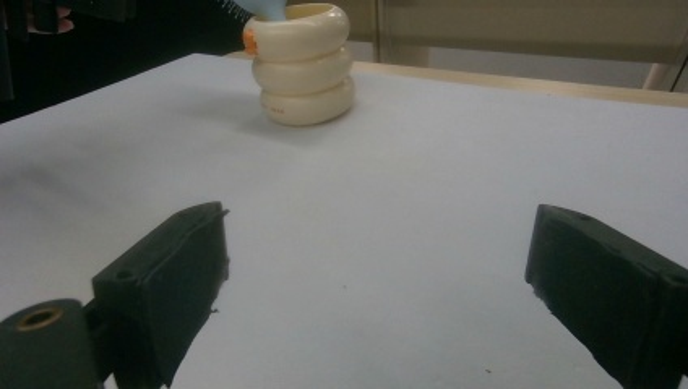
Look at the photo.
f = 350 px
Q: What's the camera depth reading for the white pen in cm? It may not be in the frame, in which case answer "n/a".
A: n/a
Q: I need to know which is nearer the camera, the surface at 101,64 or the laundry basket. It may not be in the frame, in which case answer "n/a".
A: n/a
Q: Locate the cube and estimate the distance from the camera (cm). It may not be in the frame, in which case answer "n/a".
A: n/a
